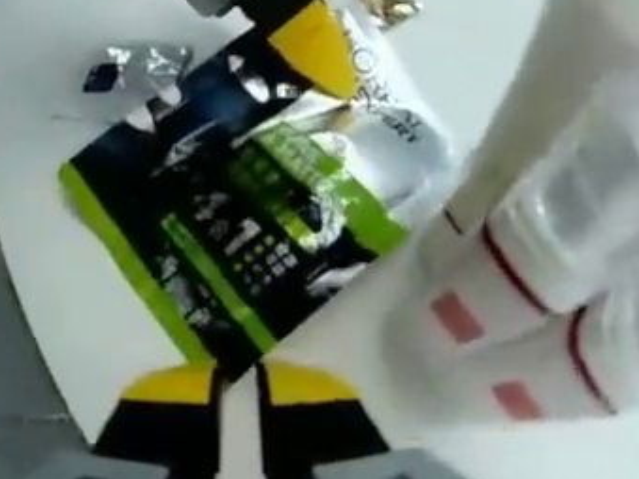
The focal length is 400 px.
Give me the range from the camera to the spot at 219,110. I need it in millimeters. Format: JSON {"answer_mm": 163}
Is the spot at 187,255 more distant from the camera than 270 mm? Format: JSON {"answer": false}
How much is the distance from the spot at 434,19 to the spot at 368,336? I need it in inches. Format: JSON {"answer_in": 8.2}
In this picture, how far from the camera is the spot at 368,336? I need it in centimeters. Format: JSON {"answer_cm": 14.5}
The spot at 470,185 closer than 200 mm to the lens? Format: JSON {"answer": true}
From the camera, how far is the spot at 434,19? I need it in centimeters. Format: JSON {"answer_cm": 23.1}
